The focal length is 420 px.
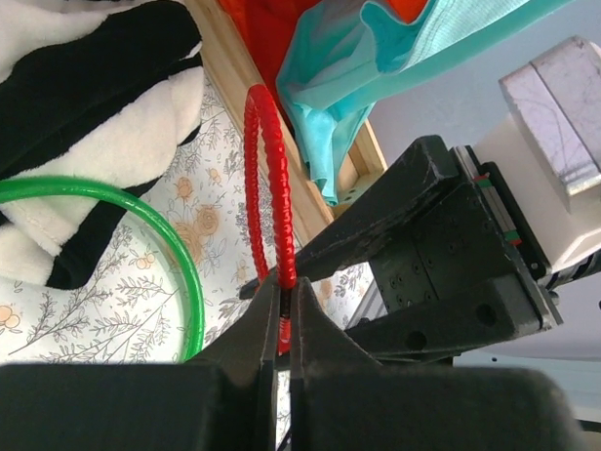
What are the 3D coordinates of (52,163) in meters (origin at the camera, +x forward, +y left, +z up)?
(0.255, 0.153, 0.038)

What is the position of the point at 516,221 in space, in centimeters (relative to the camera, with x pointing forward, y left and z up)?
(16.2, -8.3, 0.2)

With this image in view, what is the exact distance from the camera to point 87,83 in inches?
10.10

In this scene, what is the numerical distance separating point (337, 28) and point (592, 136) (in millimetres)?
369

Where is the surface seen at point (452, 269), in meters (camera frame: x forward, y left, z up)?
(0.183, -0.066, -0.019)

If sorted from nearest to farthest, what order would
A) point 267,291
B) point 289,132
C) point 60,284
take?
point 267,291 < point 60,284 < point 289,132

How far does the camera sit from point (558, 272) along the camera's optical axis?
0.646 ft

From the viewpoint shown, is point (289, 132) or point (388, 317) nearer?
point (388, 317)

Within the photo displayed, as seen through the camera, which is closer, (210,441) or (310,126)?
(210,441)

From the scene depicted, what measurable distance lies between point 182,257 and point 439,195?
242 millimetres

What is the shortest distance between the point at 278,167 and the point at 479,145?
0.329 ft

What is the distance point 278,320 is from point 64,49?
9.57 inches

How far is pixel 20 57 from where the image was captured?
23.7cm

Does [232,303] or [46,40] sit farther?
[232,303]

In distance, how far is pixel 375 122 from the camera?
2.359 ft

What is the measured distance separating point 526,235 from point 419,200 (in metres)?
0.042

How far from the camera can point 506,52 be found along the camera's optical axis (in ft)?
1.985

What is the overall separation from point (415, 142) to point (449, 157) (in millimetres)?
15

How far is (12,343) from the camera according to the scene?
25.4 centimetres

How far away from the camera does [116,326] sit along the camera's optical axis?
0.313m

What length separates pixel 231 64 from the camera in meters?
0.425

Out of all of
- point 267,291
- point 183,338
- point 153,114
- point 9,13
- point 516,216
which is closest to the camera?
point 267,291

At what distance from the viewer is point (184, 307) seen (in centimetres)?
36.9
